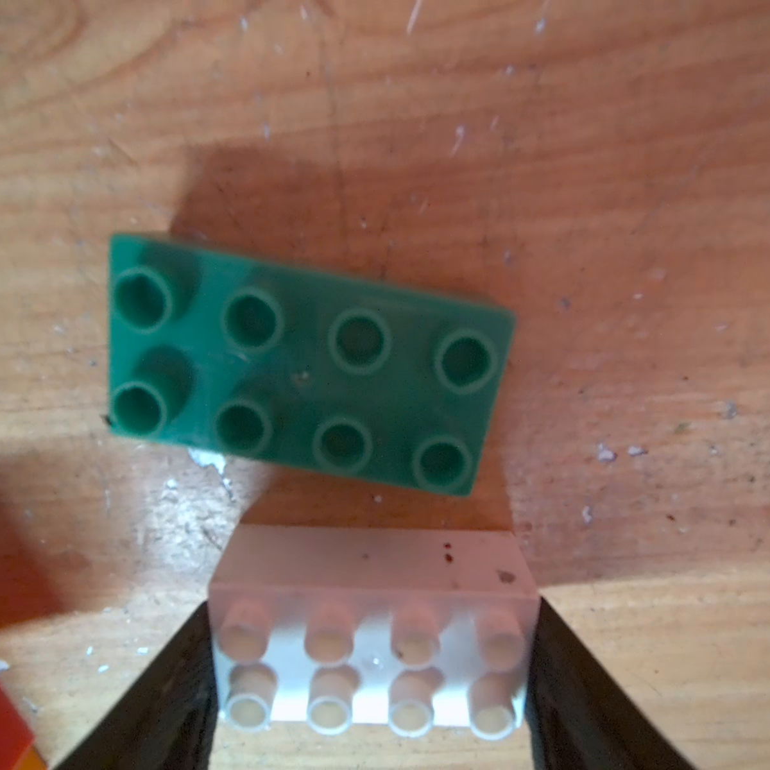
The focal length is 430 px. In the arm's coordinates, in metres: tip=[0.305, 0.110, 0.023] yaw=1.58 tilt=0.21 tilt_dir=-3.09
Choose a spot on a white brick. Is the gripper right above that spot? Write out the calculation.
White brick: at (371, 566)
Going straight down, the gripper lands at: (378, 622)
Gap right in the image ≈ -0.001 m
Gap up in the image ≈ 0.016 m
Image right, in the arm's axes = (cos(yaw), sin(yaw)) = (cos(1.58), sin(1.58)) = (-0.009, 1.000)
Image up, in the arm's axes = (-sin(yaw), cos(yaw)) = (-1.000, -0.009)
Move = gap right * image right + gap up * image up = -0.001 * (-0.009, 1.000) + 0.016 * (-1.000, -0.009) = (-0.016, -0.001) m
Goal = tip + move = (0.305, 0.110) + (-0.016, -0.001) = (0.289, 0.109) m
Distance to move = sqrt((-0.016)^2 + (-0.001)^2) = 0.016 m
Lined up (within 0.02 m)? 0.016 < 0.02, so yes
